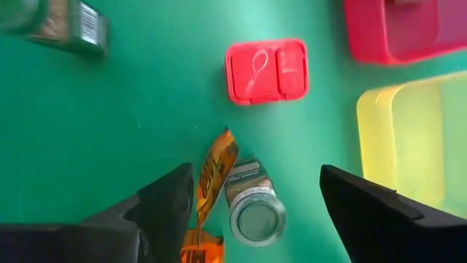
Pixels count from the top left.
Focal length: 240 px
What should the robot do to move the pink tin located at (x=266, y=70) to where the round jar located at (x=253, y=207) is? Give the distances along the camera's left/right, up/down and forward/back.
left: 1.1 cm, down: 10.4 cm, back: 1.2 cm
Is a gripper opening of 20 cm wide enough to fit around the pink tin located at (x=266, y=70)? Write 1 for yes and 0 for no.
1
